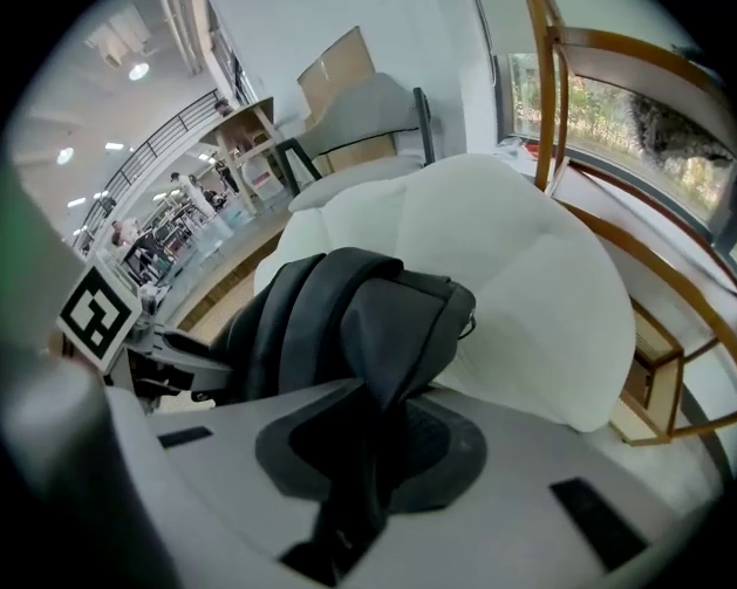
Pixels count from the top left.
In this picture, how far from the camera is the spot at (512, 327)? 200 millimetres.
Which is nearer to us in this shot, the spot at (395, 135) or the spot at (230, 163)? The spot at (395, 135).
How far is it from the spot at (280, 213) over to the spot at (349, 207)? 1241 millimetres.
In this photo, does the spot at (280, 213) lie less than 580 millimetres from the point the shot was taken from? Nope.
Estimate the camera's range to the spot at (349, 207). 395 millimetres.
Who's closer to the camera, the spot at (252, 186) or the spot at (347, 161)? The spot at (347, 161).
